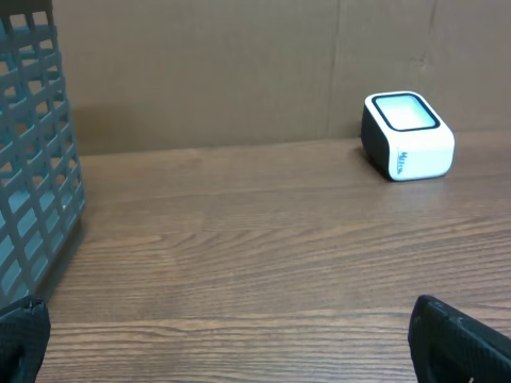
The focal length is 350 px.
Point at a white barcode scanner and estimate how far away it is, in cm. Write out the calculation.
Location: (407, 136)
Endpoints: (361, 136), (452, 136)
Size in pixels = 452 - 361 = 91 px
Actual size ~ 12.2 cm
Distance = focal length * actual size / size in pixels = 350 * 12.2 / 91 = 46.9 cm
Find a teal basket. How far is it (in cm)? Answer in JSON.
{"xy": [0, 197], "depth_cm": 24.3}
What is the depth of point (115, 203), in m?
0.486
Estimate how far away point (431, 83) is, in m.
0.569
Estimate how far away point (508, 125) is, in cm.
59.8
